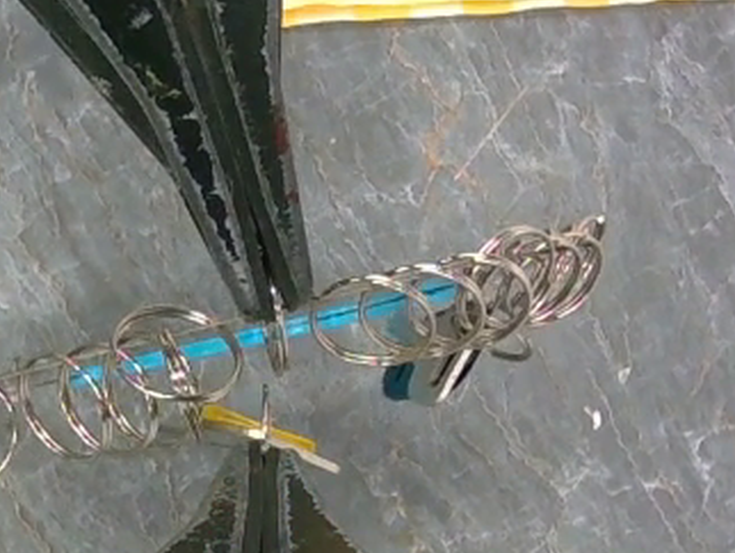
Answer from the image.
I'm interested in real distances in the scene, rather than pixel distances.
pixel (455,229) ↔ pixel (85,462) distance: 7.2 in
range pixel (418,423) to pixel (569,380): 3.0 in
nearest to cam (pixel (455,229)|pixel (85,462)): pixel (85,462)
depth at pixel (528,78): 16.6 in
pixel (85,97) depth from viewpoint: 13.6 in
